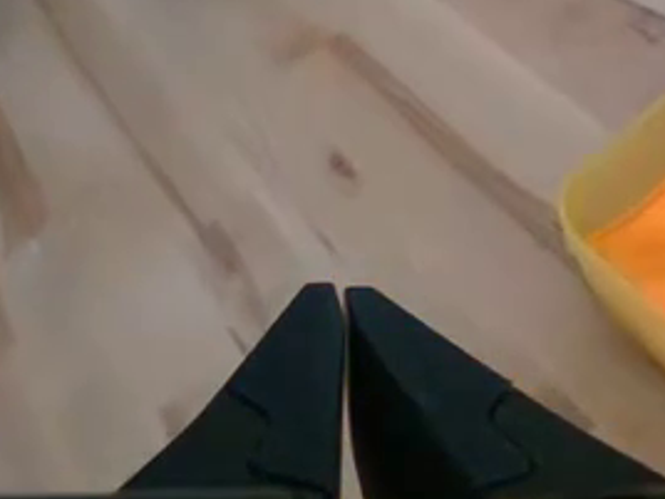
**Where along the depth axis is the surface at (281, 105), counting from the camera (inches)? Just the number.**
15.7

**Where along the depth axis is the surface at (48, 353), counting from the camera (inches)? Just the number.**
14.6

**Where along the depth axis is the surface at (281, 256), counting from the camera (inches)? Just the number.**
14.1

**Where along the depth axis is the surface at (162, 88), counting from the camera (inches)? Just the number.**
16.9

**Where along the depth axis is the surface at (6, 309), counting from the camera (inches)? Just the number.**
15.5

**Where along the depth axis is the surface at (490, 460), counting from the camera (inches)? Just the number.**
2.6

